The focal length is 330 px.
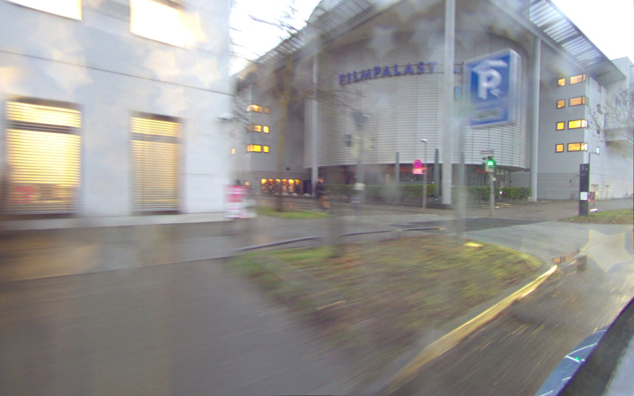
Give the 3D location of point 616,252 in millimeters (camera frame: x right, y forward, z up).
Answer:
(7550, 8165, -1394)

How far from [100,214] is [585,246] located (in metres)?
13.4

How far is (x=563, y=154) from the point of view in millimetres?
44315

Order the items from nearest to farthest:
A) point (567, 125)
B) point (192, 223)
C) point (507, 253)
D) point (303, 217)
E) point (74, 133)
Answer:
point (507, 253)
point (74, 133)
point (192, 223)
point (303, 217)
point (567, 125)

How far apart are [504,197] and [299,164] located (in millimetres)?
31990

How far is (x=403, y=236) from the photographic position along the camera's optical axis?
8.21 meters

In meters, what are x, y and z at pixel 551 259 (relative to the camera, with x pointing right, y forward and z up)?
(4.94, 6.80, -1.29)

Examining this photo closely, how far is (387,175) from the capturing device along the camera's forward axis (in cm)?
3447

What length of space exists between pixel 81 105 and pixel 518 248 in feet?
38.1

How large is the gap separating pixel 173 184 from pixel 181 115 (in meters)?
2.11

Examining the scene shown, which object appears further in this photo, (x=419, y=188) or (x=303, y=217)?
(x=419, y=188)

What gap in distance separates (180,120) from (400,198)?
1987cm

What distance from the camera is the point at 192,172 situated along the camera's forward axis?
412 inches

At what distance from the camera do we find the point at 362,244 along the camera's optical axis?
6989 millimetres

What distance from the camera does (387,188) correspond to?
27286mm

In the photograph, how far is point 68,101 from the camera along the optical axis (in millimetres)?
8604

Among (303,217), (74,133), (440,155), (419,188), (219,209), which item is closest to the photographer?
(74,133)

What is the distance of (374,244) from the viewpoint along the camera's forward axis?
23.4 feet

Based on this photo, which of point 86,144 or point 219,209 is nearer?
point 86,144

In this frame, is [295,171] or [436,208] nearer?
[436,208]

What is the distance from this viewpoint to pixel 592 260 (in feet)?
23.9

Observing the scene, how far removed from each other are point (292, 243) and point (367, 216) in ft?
25.8

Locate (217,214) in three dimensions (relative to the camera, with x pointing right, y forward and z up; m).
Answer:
(-3.20, 10.98, -0.65)
